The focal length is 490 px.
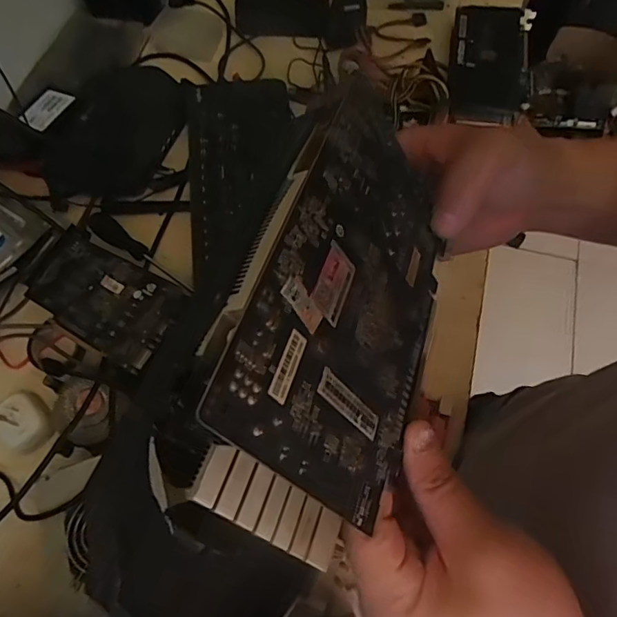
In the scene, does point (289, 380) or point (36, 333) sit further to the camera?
point (36, 333)

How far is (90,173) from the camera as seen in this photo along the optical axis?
0.647 metres

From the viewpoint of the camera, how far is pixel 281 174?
2.075ft

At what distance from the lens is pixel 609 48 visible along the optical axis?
124.7 centimetres

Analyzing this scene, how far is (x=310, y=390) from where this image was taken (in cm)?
17.0

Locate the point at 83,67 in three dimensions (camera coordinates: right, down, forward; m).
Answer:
(-0.308, -0.329, 0.676)

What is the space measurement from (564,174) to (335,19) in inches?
23.48

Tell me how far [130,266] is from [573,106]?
4.316ft

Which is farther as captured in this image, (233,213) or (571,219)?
(233,213)

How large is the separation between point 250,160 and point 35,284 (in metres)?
0.305

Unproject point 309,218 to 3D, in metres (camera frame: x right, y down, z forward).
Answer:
(0.000, -0.033, 0.181)

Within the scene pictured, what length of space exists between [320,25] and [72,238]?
0.481 meters

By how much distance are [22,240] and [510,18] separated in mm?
728

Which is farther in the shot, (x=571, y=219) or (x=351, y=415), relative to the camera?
(x=571, y=219)

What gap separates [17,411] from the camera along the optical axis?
535 millimetres

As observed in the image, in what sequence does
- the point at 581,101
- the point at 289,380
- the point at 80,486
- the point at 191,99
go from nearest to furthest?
the point at 289,380, the point at 80,486, the point at 191,99, the point at 581,101

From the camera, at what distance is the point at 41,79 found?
2.158 ft

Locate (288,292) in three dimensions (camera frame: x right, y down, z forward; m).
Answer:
(-0.007, -0.005, 0.168)

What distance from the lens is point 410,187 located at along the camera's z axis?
0.824 ft

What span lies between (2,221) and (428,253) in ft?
1.754

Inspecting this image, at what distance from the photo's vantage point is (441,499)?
0.201 metres

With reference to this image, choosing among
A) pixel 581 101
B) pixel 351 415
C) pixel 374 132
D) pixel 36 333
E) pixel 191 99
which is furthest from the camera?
pixel 581 101

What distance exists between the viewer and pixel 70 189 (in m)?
0.644
